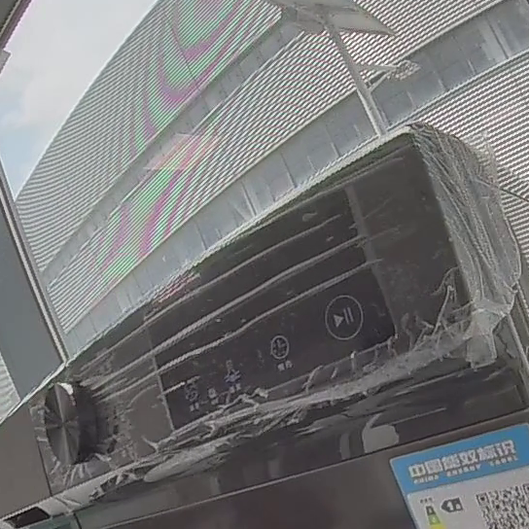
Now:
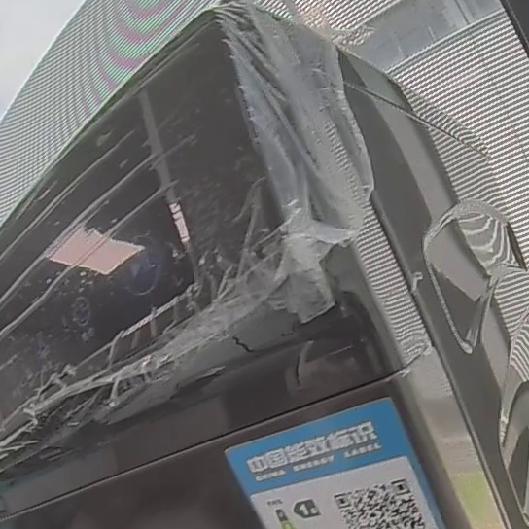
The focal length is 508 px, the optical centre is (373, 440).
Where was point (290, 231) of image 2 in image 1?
[475, 307]
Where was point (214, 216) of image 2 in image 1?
[414, 289]
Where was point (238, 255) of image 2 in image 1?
[434, 319]
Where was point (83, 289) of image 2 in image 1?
[282, 330]
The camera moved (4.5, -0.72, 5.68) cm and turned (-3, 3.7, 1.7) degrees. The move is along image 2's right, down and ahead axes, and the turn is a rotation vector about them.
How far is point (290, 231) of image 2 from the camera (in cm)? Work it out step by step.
In image 1: (475, 307)
Lens distortion: too large to triangulate
Depth ≈ 11.5 cm
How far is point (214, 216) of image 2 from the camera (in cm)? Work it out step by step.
In image 1: (414, 289)
Lens distortion: too large to triangulate
Depth ≈ 12.2 cm
